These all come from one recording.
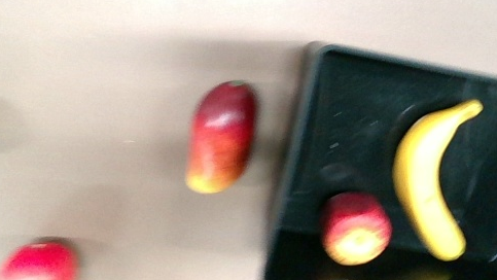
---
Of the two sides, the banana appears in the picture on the right.
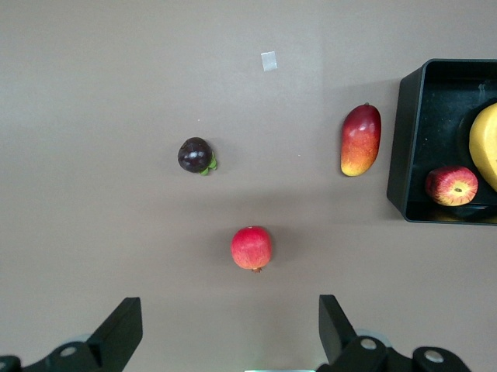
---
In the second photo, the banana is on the right.
